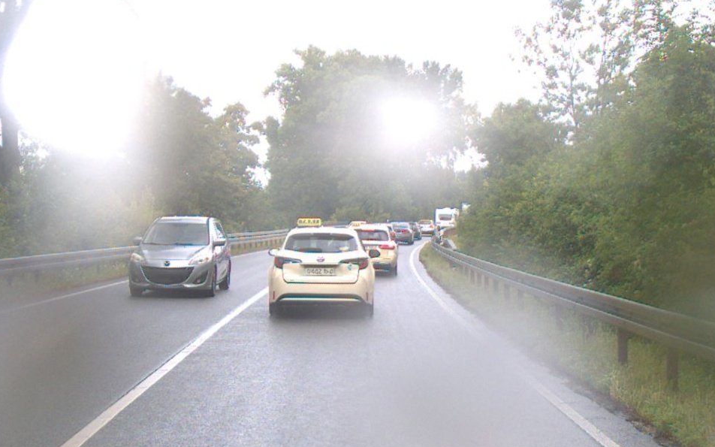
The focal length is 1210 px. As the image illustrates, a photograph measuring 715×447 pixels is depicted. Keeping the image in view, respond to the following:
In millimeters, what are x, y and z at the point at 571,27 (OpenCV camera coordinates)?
(8679, -7583, 49301)

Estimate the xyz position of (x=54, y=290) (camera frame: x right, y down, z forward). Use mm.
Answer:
(-6519, 1369, 26017)

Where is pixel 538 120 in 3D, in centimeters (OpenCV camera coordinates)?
(742, -403, 5000)

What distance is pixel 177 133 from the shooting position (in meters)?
59.0

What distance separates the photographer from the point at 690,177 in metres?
17.6

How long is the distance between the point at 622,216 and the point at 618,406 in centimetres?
846

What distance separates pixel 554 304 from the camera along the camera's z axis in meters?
18.9

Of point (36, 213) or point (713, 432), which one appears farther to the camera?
point (36, 213)

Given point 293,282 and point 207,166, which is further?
point 207,166

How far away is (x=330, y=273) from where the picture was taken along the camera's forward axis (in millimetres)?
19340

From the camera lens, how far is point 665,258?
675 inches

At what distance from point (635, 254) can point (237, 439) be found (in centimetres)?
1014

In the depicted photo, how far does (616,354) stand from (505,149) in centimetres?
4639

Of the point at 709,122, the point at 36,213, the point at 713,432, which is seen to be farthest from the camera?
the point at 36,213

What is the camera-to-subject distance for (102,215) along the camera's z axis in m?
38.4

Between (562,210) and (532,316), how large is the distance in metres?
4.51

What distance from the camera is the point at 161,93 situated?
2384 inches

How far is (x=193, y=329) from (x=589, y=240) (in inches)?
330

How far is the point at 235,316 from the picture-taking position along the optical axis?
20053 mm

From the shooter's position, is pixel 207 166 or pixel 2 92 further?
pixel 207 166

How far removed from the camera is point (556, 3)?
49.0 meters

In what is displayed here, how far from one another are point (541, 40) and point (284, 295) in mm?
31341

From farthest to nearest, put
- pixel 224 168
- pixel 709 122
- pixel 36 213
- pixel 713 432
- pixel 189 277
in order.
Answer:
pixel 224 168 > pixel 36 213 > pixel 189 277 > pixel 709 122 > pixel 713 432
